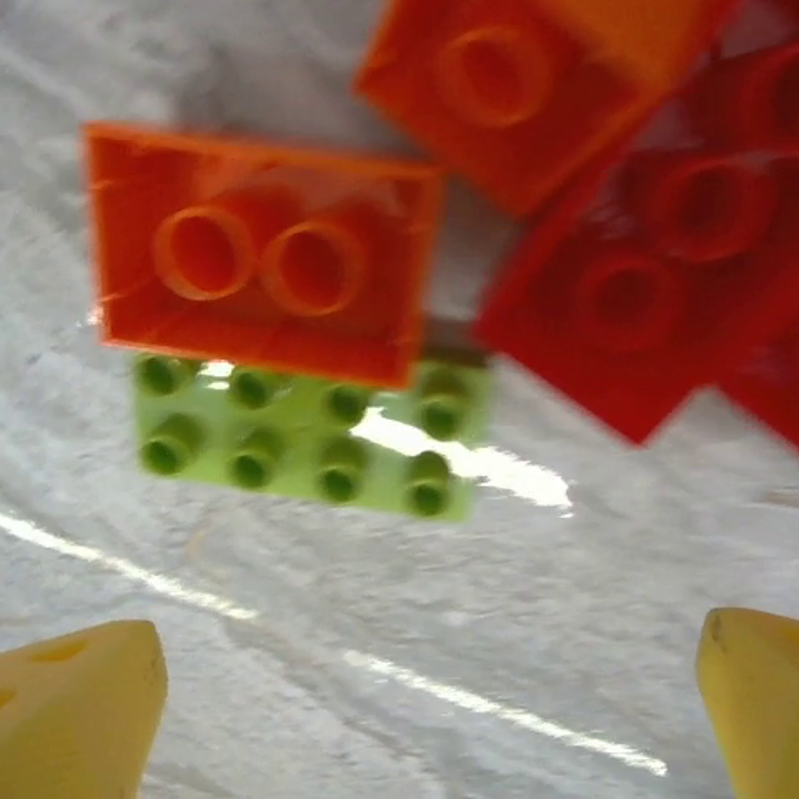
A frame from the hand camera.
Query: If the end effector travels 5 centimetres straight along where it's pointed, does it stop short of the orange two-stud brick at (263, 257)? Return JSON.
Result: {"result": false}
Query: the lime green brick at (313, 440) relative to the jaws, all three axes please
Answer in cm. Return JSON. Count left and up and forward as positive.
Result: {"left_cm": 2.0, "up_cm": 1.7, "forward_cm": 3.1}
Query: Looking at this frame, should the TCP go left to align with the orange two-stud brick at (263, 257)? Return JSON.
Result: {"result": true}
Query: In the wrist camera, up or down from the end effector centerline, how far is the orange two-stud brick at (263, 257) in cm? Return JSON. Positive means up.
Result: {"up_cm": 5.1}
